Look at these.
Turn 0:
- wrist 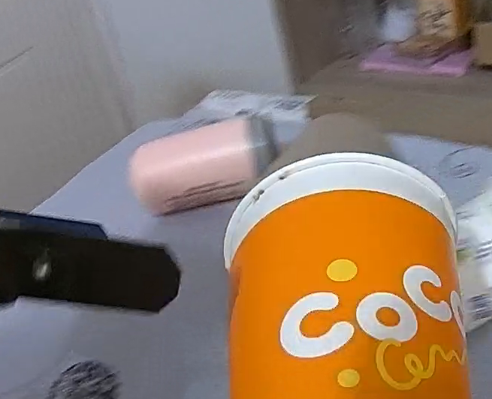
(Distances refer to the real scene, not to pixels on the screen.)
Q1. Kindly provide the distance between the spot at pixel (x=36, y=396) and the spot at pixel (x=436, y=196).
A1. 28.1 cm.

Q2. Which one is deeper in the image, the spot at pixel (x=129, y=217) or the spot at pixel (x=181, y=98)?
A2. The spot at pixel (x=181, y=98).

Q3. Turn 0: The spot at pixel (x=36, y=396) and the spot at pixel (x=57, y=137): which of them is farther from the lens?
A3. The spot at pixel (x=57, y=137).

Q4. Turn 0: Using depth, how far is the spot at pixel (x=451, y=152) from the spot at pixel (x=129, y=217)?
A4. 27.7 cm.

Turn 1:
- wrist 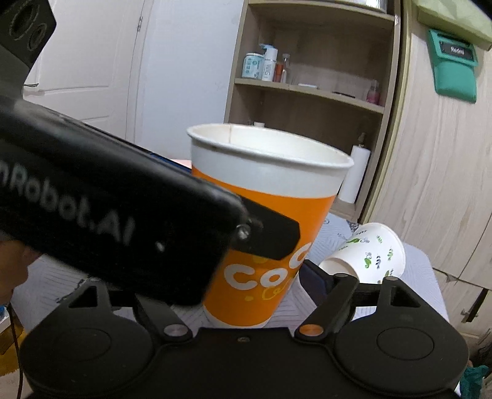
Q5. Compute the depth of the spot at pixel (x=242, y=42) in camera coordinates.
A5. 58.8 cm.

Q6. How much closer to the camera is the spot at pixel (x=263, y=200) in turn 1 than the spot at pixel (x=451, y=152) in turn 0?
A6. 34.5 cm.

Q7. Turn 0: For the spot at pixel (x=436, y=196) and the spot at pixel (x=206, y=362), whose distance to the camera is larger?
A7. The spot at pixel (x=206, y=362).

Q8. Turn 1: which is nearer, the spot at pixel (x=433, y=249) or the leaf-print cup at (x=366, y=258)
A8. The leaf-print cup at (x=366, y=258).

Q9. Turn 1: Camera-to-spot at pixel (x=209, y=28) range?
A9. 90.4 cm.

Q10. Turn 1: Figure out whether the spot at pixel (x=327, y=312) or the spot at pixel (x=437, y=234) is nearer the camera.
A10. The spot at pixel (x=327, y=312).

